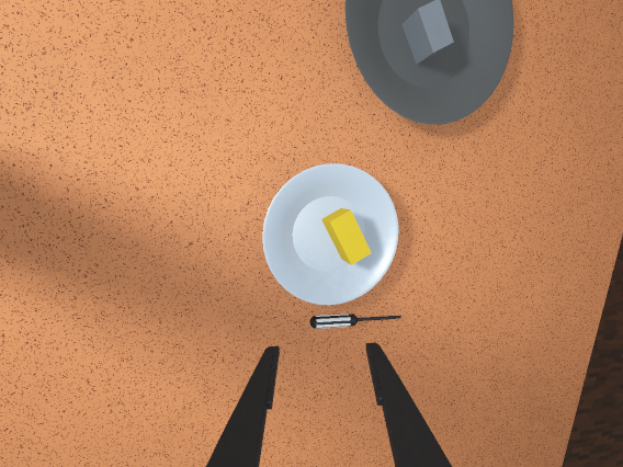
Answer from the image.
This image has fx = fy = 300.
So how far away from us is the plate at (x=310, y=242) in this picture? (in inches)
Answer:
approximately 12.9 in
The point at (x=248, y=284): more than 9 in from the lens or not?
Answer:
yes
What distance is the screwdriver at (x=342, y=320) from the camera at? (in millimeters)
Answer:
approximately 338 mm
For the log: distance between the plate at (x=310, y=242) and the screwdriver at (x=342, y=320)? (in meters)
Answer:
approximately 0.096 m
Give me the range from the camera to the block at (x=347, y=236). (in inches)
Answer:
approximately 11.9 in
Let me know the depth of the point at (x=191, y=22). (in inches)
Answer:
approximately 10.9 in
